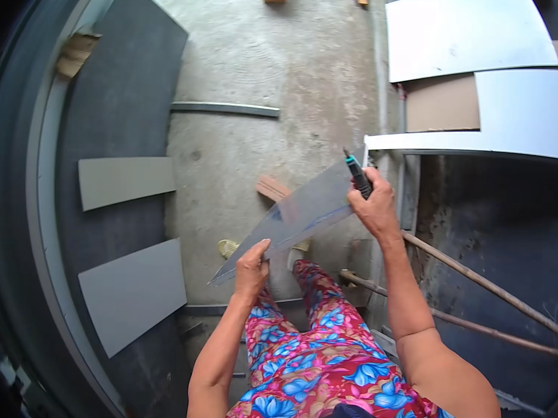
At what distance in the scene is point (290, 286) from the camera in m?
1.129

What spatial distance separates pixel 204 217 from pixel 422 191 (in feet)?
4.402

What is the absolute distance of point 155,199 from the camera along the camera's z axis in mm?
951

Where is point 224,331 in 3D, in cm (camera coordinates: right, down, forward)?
(-10.9, 22.7, 38.0)

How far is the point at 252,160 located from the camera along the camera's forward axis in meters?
1.079

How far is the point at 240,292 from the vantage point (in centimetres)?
44.0

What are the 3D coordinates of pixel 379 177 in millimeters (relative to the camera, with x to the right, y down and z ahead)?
(158, -51, 337)

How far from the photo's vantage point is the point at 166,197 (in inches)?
41.05

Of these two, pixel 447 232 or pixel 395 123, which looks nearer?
pixel 395 123

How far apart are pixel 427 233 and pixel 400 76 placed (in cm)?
97.1

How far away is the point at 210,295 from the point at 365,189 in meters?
1.051

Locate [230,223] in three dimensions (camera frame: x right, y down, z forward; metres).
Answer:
(-0.236, 0.072, 1.104)

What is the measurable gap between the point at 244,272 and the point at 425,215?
4.283 ft

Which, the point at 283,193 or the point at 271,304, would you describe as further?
the point at 283,193

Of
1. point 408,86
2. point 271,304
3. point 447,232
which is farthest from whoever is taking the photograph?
point 447,232

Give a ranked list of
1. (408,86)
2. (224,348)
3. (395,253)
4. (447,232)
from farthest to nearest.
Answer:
(447,232), (408,86), (224,348), (395,253)

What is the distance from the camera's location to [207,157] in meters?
1.059

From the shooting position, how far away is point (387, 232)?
12.48 inches

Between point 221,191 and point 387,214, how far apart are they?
88.9cm

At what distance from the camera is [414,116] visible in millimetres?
873

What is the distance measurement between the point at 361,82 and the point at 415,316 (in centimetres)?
112.6

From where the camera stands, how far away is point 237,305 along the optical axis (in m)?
0.423

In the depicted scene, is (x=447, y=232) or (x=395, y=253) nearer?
(x=395, y=253)
